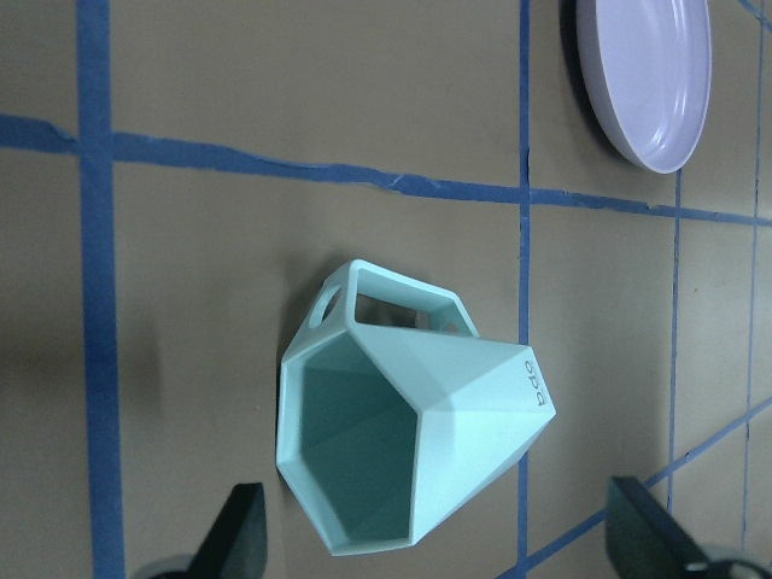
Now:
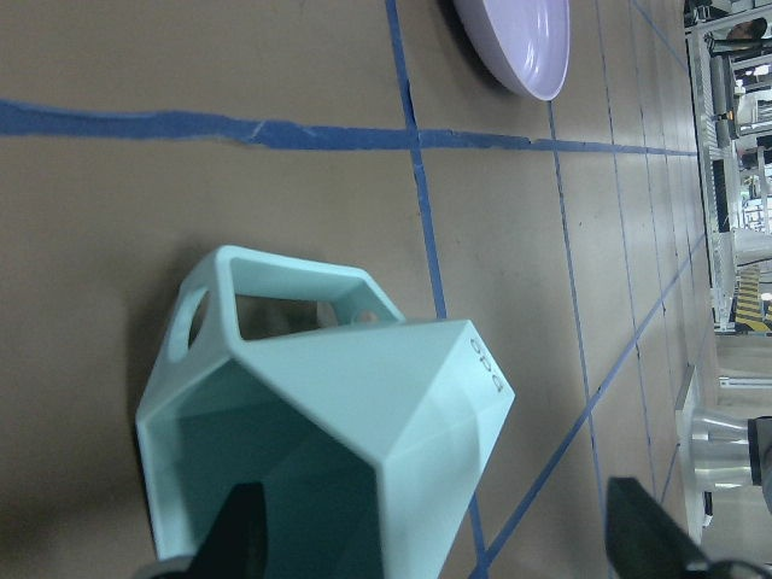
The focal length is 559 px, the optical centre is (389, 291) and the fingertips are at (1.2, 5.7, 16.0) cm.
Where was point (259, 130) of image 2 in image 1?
[398, 181]
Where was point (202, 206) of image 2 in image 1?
[348, 230]
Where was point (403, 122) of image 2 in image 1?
[517, 181]
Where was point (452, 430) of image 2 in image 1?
[485, 414]
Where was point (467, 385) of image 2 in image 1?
[510, 390]
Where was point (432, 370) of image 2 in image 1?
[482, 371]
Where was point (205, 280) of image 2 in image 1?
[340, 280]
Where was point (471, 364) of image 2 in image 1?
[519, 378]
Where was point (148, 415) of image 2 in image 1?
[289, 360]
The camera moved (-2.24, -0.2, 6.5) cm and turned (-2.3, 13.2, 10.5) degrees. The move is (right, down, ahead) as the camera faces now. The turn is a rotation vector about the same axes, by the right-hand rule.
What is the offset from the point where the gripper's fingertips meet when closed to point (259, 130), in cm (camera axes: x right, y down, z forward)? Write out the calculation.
Same point in image 1: (398, 181)
Lens distortion: small
Corrected for the turn = (398, 181) rotated by (2.3, -13.2, -10.5) degrees = (244, 166)
Shift in y = 166 − 130 = 36 px
Pixels from centre = 166 − 291 = -125 px
Depth = (focal length × move down − pixels from centre × move ahead) ÷ shift = (559 × (-0.2) − (-125) × 6.5) ÷ 36 = (-111.8 − (-812.5)) ÷ 36 = 700.7 ÷ 36 = 19.5 cm
Right of the camera = (x − centre x) × depth ÷ focal length = (259 − 389) × 19.5 ÷ 559 = -4.5 cm
Down from the camera = (y − centre y) × depth ÷ focal length = (130 − 291) × 19.5 ÷ 559 = -5.6 cm
From the fingertips = (right, down, depth) − fingertips = (-4.5, -5.6, 19.5) − (1.2, 5.7, 16.0) = (-5.7, -11.3, 3.5) cm
Between the fingers? no
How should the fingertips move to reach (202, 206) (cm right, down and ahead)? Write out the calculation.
Same point in image 1: (348, 230)
Lens distortion: small
Corrected for the turn = (348, 230) rotated by (2.3, -13.2, -10.5) degrees = (201, 225)
Shift in y = 225 − 206 = 19 px
Pixels from centre = 225 − 291 = -66 px
Depth = (focal length × move down − pixels from centre × move ahead) ÷ shift = (559 × (-0.2) − (-66) × 6.5) ÷ 19 = (-111.8 − (-429)) ÷ 19 = 317.2 ÷ 19 = 16.7 cm
Right of the camera = (x − centre x) × depth ÷ focal length = (202 − 389) × 16.7 ÷ 559 = -5.6 cm
Down from the camera = (y − centre y) × depth ÷ focal length = (206 − 291) × 16.7 ÷ 559 = -2.5 cm
From the fingertips = (right, down, depth) − fingertips = (-5.6, -2.5, 16.7) − (1.2, 5.7, 16.0) = (-6.8, -8.2, 0.7) cm
Between the fingers? no
